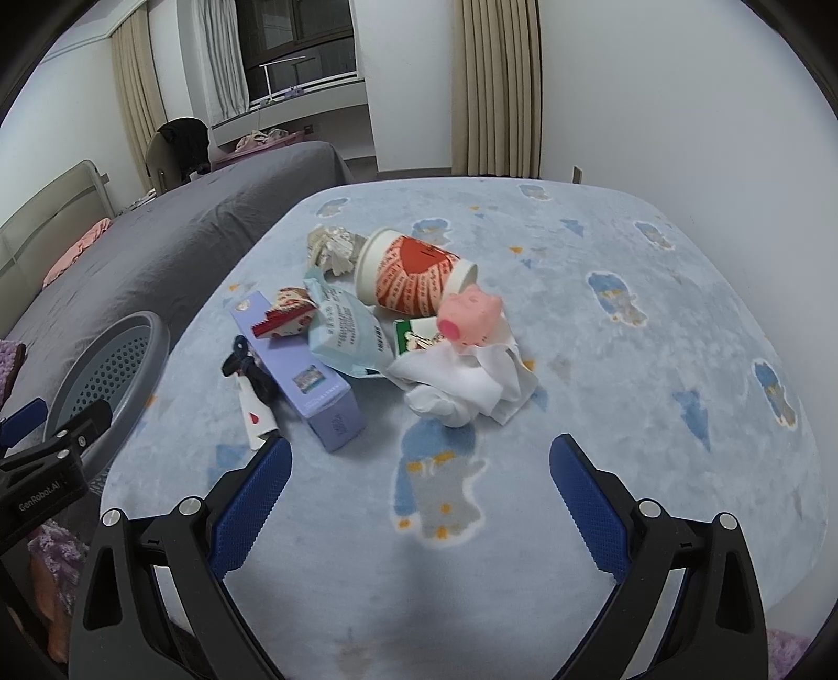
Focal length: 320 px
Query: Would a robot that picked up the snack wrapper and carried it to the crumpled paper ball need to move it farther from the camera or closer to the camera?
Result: Farther
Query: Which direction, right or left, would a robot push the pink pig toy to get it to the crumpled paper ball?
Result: Left
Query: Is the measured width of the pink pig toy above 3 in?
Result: No
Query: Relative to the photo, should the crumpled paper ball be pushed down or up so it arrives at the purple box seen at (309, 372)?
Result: Down
